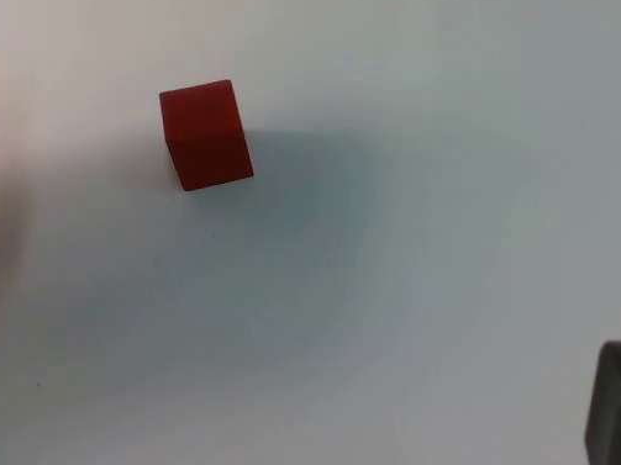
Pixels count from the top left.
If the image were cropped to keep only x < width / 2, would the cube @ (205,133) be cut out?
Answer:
No
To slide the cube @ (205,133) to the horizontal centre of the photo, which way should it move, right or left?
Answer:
Right
